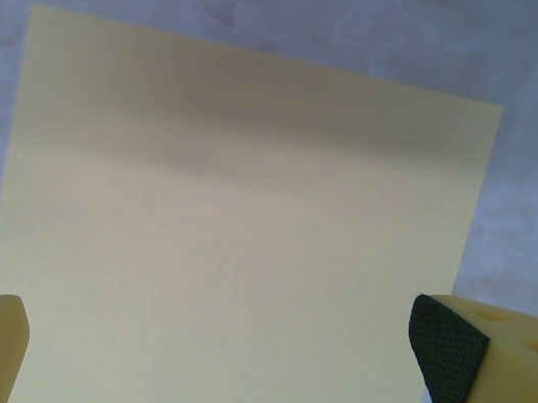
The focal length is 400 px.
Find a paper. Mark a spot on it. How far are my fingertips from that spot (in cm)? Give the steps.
Where the fingertips would meet: pixel (223, 314), depth ≈ 9.3 cm
Paper: pixel (228, 219), depth ≈ 16.4 cm
Ahead = object depth − fingertip depth = 16.4 − 9.3 = 7.1 cm
Right of the fingertips ≈ 0.2 cm
Down from the fingertips ≈ -1.2 cm
Distance = √(ahead² + right² + down²) = √(7.1² + 0.2² + (-1.2)²) = 7.2 cm
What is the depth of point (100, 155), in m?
0.162
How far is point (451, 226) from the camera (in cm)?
16.3
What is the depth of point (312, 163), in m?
0.161
